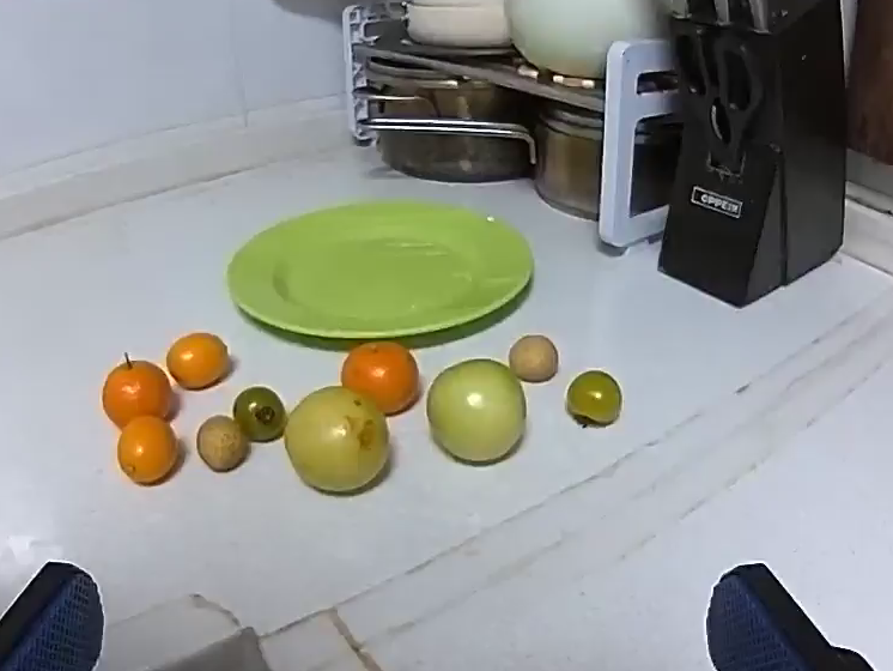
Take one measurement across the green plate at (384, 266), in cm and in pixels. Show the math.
True size ≈ 22.0 cm
Opposite edges: (228, 270), (532, 270)
Size in pixels = 532 - 228 = 304 px
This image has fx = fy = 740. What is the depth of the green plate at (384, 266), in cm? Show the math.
Depth = focal length × true size / size in pixels = 740 × 22.0 / 304 = 53.6 cm
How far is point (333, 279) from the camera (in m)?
0.538
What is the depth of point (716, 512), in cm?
32.6
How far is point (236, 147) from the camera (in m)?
0.775
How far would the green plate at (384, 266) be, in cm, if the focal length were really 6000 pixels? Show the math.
Depth = focal length × true size / size in pixels = 6000 × 22.0 / 304 = 434.2 cm
